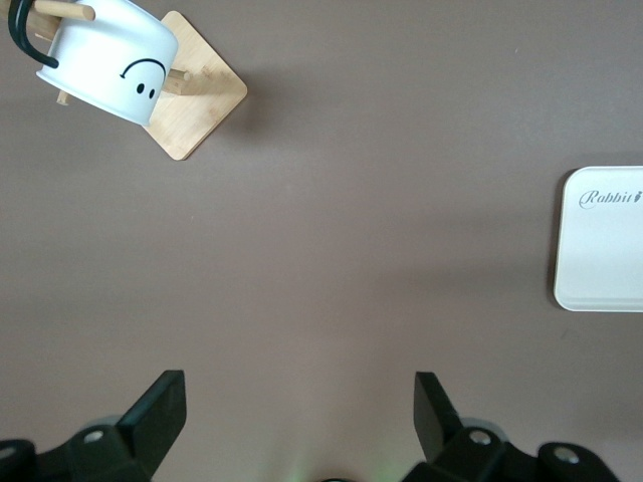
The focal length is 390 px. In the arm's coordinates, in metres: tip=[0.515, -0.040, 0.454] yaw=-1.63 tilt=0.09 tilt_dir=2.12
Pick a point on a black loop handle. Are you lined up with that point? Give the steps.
Black loop handle: pixel (21, 40)
Going straight down, the gripper lands at: (340, 243)
Error right in the picture ~ -0.219 m
Error up in the picture ~ 0.198 m
Picture right, in the arm's axes = (cos(yaw), sin(yaw)) = (cos(-1.63), sin(-1.63)) = (-0.059, -0.998)
Picture up, in the arm's axes = (-sin(yaw), cos(yaw)) = (0.998, -0.059)
Move = error right * picture right + error up * picture up = -0.219 * (-0.059, -0.998) + 0.198 * (0.998, -0.059) = (0.211, 0.207) m
New position = tip + move = (0.515, -0.040) + (0.211, 0.207) = (0.726, 0.167) m
Length of the move = sqrt(0.211**2 + 0.207**2) = 0.296 m
Lined up (within 0.02 m)? 0.296 >= 0.02, so no
